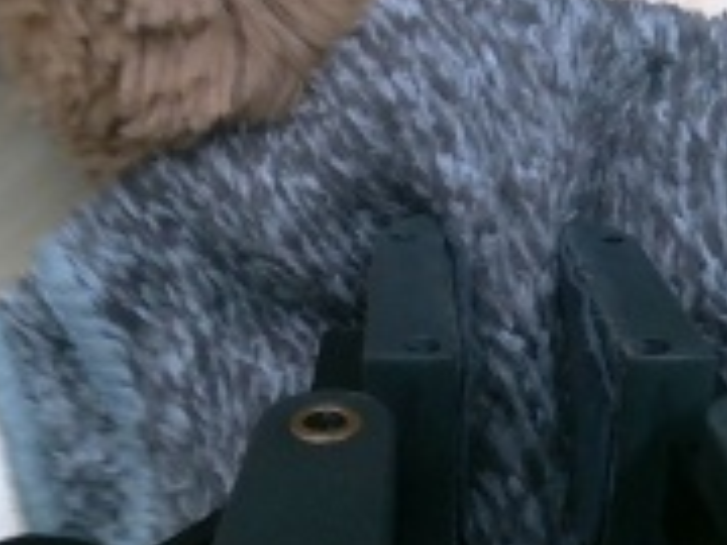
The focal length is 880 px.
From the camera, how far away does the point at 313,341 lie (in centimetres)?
11.9

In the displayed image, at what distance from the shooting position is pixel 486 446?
0.308 ft

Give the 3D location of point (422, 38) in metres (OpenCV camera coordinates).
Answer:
(0.009, -0.036, 0.134)

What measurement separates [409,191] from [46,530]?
0.198 ft

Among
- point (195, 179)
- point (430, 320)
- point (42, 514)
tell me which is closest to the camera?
point (430, 320)

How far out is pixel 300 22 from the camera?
131mm

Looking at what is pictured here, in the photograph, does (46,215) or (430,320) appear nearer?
(430,320)

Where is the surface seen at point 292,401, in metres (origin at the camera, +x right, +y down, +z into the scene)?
(-0.006, 0.011, 0.076)

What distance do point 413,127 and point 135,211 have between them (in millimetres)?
41

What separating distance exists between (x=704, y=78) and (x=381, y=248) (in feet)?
0.24

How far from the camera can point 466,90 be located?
0.13 meters

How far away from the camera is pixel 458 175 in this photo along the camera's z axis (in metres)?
0.12

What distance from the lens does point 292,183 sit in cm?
12.3

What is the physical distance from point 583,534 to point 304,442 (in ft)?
0.12

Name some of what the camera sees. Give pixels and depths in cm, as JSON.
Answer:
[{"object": "grey fuzzy knitted cloth", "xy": [579, 127], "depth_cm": 12.8}]

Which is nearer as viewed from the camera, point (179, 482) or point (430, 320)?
point (430, 320)

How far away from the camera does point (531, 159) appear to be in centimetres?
11.8

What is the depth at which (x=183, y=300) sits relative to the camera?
12.0 centimetres
